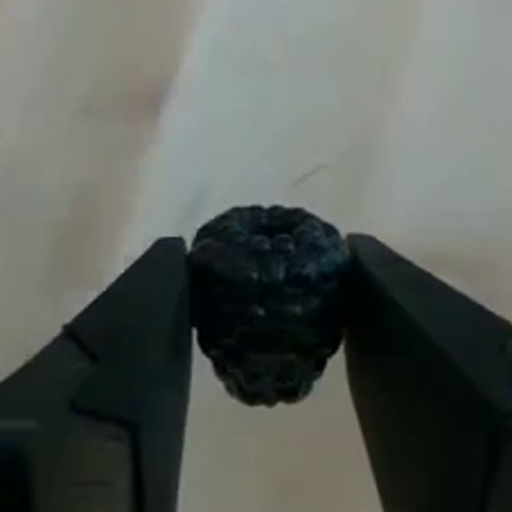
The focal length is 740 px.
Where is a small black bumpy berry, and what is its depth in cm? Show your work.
Position in the image: (265, 287)
Endpoints: (269, 206), (269, 404)
Size in pixels = 404 - 206 = 198 px
Real size ~ 2.7 cm
Depth = focal length * real size / size in pixels = 740 * 2.7 / 198 = 10.1 cm
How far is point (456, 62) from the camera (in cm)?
15.4
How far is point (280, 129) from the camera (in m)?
0.15
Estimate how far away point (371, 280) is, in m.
0.09
